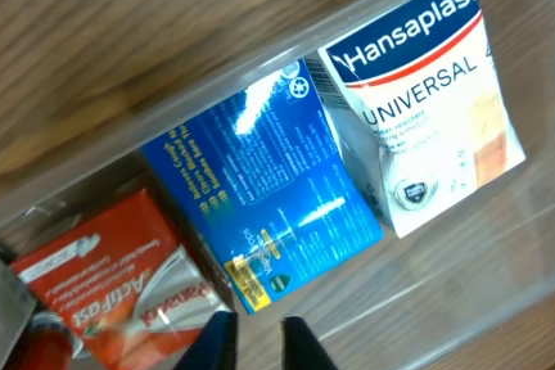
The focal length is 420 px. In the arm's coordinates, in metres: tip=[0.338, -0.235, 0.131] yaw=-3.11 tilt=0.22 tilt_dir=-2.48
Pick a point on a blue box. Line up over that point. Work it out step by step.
Blue box: at (248, 166)
Where the gripper would land: (215, 188)
Offset right in the picture ≈ 0.015 m
Offset up in the picture ≈ 0.010 m
Picture right, in the arm's axes = (cos(yaw), sin(yaw)) = (cos(-3.11), sin(-3.11)) = (-1.000, -0.032)
Picture up, in the arm's axes = (-sin(yaw), cos(yaw)) = (0.032, -1.000)
Move = offset right * picture right + offset up * picture up = 0.015 * (-1.000, -0.032) + 0.010 * (0.032, -1.000) = (-0.015, -0.010) m
Target = tip + move = (0.338, -0.235) + (-0.015, -0.010) = (0.323, -0.245) m
Length of the move = sqrt((-0.015)^2 + (-0.010)^2) = 0.018 m
Lined up already (within 0.02 m)? 0.018 < 0.02, so yes
